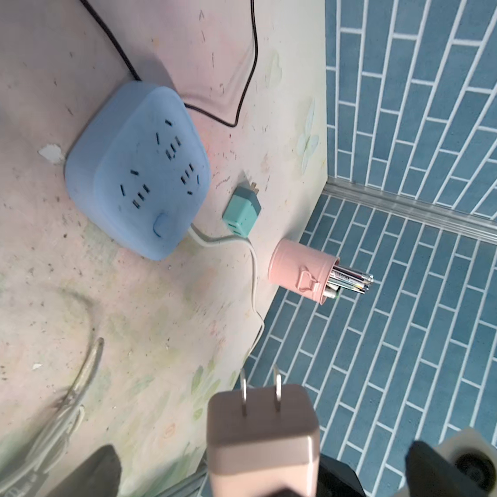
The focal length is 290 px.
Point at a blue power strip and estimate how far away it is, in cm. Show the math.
Location: (138, 176)
Edge pixels: (88, 124), (200, 206)
Apparent size = √((200 - 88)² + (206 - 124)²) = 139 px
True size ≈ 9.7 cm
Distance from the camera = focal length × true size / apparent size = 290 × 9.7 / 139 = 20.2 cm
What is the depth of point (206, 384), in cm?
49.7
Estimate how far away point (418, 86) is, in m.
0.47
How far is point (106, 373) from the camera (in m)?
0.28
